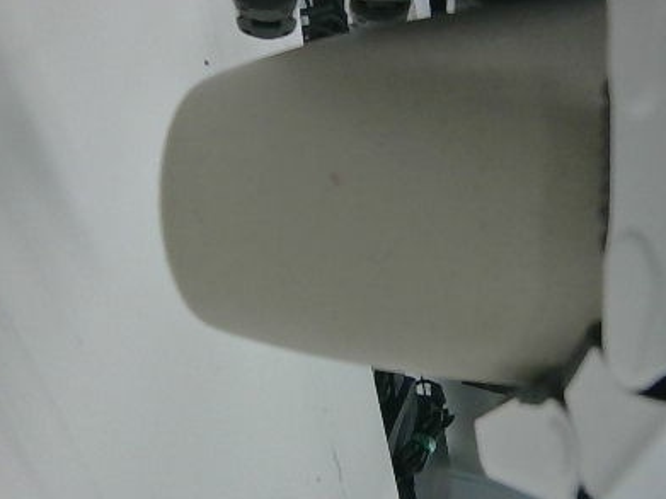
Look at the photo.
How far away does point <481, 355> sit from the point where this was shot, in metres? 0.111
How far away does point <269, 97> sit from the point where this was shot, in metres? 0.129
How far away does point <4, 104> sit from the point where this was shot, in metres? 0.334
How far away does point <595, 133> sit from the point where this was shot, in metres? 0.098
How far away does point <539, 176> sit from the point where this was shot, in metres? 0.102
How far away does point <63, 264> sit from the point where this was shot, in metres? 0.377
